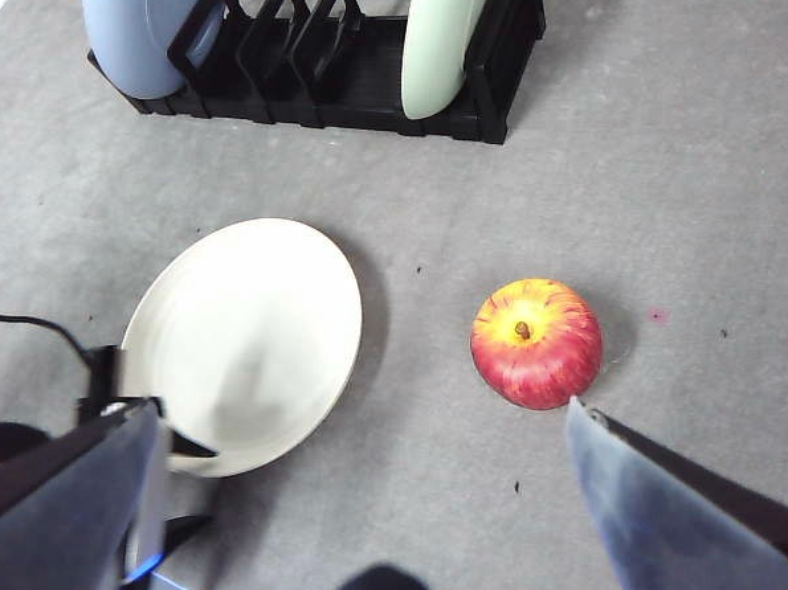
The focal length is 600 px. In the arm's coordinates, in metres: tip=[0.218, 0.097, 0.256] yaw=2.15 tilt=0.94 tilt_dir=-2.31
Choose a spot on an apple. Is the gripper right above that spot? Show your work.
Apple: pixel (538, 347)
Going straight down, the gripper lands at: (515, 556)
Error right in the picture ≈ 0.031 m
Error up in the picture ≈ 0.093 m
Picture right, in the arm's axes = (cos(yaw), sin(yaw)) = (cos(2.15), sin(2.15)) = (-0.547, 0.837)
Picture up, in the arm's axes = (-sin(yaw), cos(yaw)) = (-0.837, -0.547)
Move = error right × picture right + error up × picture up = 0.031 × (-0.547, 0.837) + 0.093 × (-0.837, -0.547) = (-0.095, -0.025) m
Target = tip + move = (0.218, 0.097) + (-0.095, -0.025) = (0.123, 0.072) m
Length of the move = √((-0.095)² + (-0.025)²) = 0.098 m
Lined up (within 0.02 m)? 0.098 ≥ 0.02, so no
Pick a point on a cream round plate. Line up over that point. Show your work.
Cream round plate: pixel (243, 334)
Going straight down, the gripper lands at: (515, 556)
Error right in the picture ≈ -0.191 m
Error up in the picture ≈ 0.165 m
Picture right, in the arm's axes = (cos(yaw), sin(yaw)) = (cos(2.15), sin(2.15)) = (-0.547, 0.837)
Picture up, in the arm's axes = (-sin(yaw), cos(yaw)) = (-0.837, -0.547)
Move = error right × picture right + error up × picture up = -0.191 × (-0.547, 0.837) + 0.165 × (-0.837, -0.547) = (-0.034, -0.250) m
Target = tip + move = (0.218, 0.097) + (-0.034, -0.250) = (0.184, -0.153) m
Length of the move = √((-0.034)² + (-0.250)²) = 0.252 m
Lined up before the move (within 0.02 m)? 0.252 ≥ 0.02, so no
